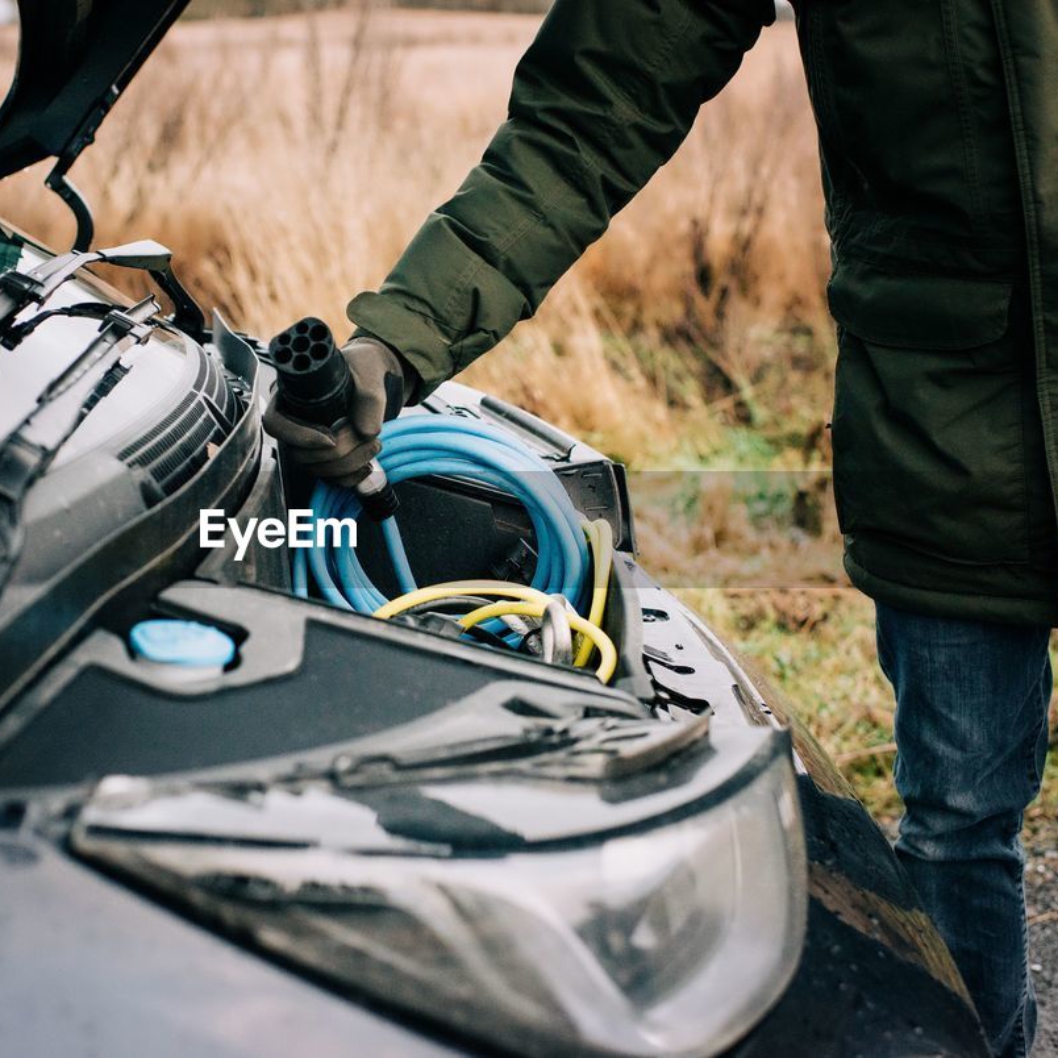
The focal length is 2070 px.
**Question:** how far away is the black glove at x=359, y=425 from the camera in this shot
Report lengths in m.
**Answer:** 1.935 meters

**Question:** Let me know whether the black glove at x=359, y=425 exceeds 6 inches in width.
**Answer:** No

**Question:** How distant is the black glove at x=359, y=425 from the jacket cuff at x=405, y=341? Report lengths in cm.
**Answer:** 10.9 centimeters

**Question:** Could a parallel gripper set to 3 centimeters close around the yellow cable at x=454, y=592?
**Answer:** Yes

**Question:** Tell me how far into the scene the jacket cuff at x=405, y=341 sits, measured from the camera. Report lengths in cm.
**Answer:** 199.0 centimeters

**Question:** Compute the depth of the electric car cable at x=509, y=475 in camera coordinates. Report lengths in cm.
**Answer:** 213.4 centimeters

